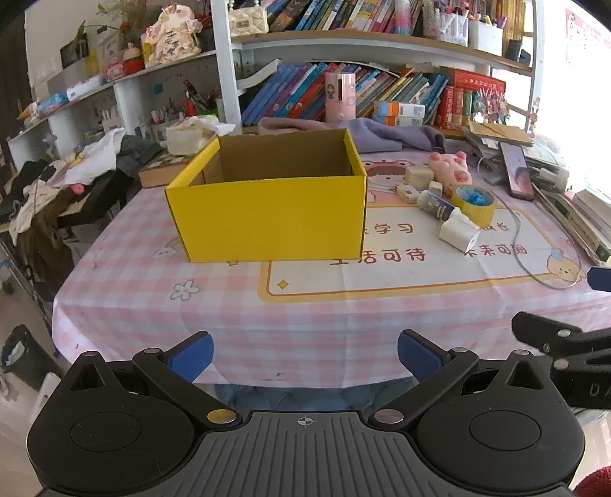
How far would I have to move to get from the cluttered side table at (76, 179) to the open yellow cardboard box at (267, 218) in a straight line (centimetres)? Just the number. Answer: 69.6
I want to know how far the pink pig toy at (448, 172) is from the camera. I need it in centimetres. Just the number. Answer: 46.6
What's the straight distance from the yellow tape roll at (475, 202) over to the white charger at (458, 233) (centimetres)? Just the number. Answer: 10.8
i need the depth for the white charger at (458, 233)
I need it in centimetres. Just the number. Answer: 36.7
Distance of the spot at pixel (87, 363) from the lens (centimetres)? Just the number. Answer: 7.1
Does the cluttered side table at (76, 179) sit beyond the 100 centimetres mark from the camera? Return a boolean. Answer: False
